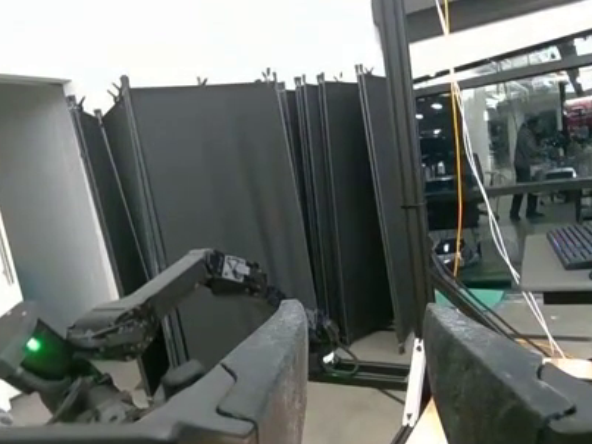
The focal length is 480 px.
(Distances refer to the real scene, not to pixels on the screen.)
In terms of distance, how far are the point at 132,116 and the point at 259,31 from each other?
4.150ft

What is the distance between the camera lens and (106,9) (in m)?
3.184

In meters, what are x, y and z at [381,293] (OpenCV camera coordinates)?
(0.618, 0.515, 3.373)

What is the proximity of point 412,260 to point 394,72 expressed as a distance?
321 mm

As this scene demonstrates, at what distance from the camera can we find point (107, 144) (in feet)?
9.379

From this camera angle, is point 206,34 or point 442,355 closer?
point 442,355

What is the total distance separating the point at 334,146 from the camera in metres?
3.132

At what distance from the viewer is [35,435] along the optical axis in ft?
0.117

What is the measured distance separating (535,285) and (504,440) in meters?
1.287

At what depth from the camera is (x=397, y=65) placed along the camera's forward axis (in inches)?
30.82

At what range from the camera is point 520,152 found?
370.6 centimetres

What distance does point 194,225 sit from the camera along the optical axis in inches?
103.48

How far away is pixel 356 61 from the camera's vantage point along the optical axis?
3.585m

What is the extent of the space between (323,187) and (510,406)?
307.7 cm

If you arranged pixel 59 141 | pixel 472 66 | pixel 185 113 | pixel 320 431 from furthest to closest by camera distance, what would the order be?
pixel 472 66 > pixel 59 141 > pixel 185 113 > pixel 320 431

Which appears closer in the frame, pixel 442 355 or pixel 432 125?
pixel 442 355

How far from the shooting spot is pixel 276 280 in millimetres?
2923

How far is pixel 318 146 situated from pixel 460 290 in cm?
238.2

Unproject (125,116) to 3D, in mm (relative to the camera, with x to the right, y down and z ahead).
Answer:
(-867, -535, 2492)

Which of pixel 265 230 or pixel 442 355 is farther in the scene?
pixel 265 230

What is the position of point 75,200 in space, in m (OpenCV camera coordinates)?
(-1.473, -0.140, 3.268)

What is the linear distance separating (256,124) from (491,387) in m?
2.869

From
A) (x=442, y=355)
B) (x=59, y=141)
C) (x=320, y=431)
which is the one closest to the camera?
(x=442, y=355)
